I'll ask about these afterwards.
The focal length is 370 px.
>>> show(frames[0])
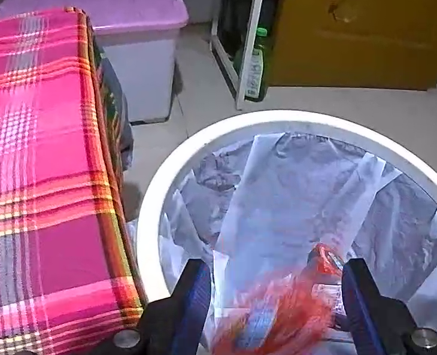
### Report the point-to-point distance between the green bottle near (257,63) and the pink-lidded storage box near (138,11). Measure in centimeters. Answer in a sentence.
The distance is about 39.6cm.

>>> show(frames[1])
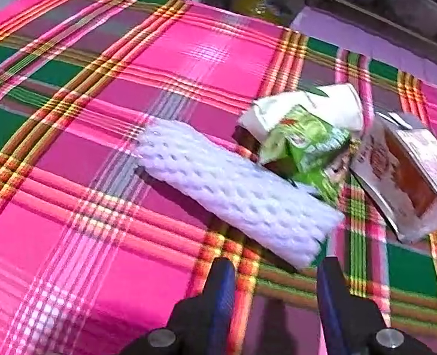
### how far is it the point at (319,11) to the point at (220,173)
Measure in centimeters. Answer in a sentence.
They're about 106.7cm apart.

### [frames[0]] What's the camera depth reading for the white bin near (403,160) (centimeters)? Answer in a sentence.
I'd say 27.7cm.

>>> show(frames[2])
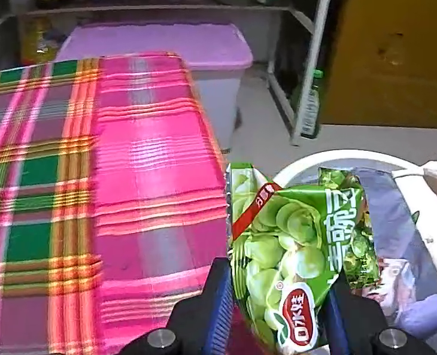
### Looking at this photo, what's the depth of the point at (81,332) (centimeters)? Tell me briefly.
Roughly 18.3cm.

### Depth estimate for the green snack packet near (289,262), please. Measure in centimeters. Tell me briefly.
About 10.6cm from the camera.

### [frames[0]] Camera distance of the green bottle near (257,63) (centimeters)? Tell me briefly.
Depth: 105.9cm.

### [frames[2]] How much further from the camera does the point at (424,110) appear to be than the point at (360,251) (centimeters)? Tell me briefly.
118.7cm.

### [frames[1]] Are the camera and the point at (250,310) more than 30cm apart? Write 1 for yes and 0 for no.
0

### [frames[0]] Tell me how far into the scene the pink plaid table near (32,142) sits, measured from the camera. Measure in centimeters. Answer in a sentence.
That's 20.5cm.

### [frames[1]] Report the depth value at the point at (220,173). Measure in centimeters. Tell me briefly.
18.3cm.

